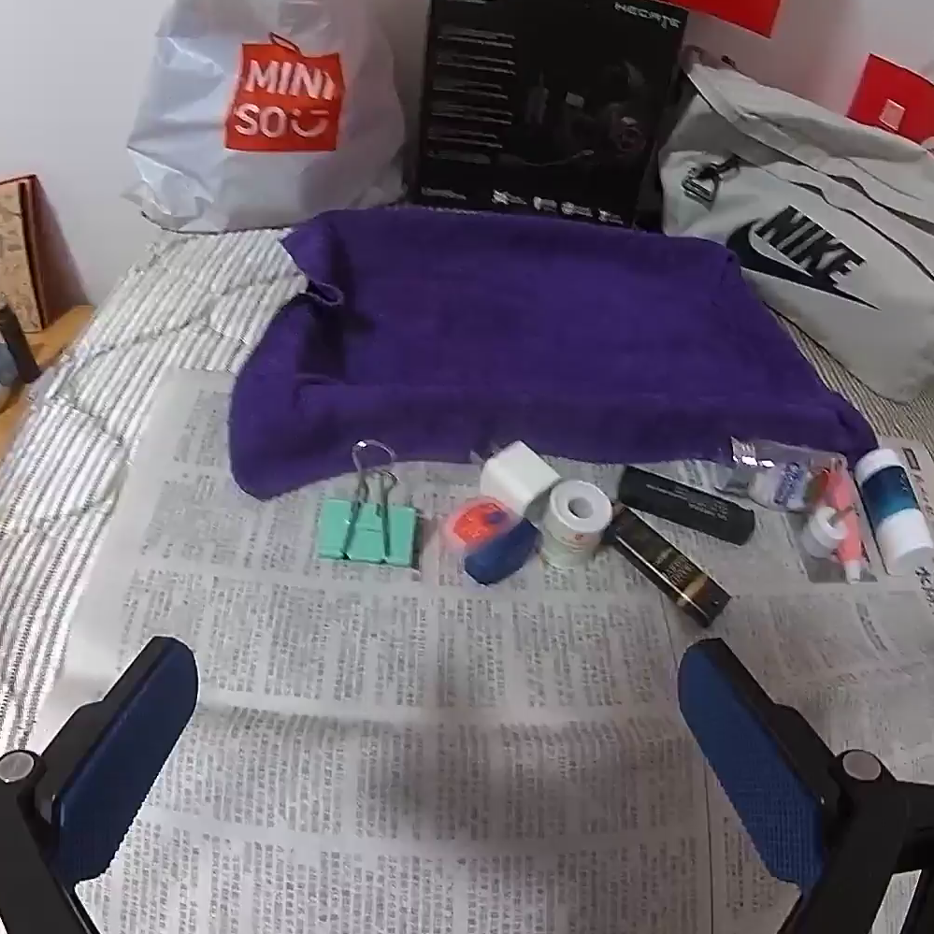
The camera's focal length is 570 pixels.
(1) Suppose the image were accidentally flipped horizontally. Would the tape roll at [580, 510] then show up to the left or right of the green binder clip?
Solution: left
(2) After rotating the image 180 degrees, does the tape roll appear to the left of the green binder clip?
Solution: yes
